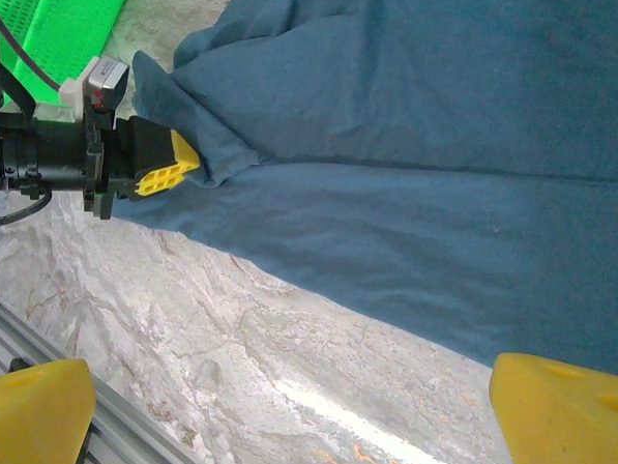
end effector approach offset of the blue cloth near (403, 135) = 22.5cm
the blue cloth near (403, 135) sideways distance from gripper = right by 8.4cm
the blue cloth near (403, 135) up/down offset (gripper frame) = up by 0.4cm
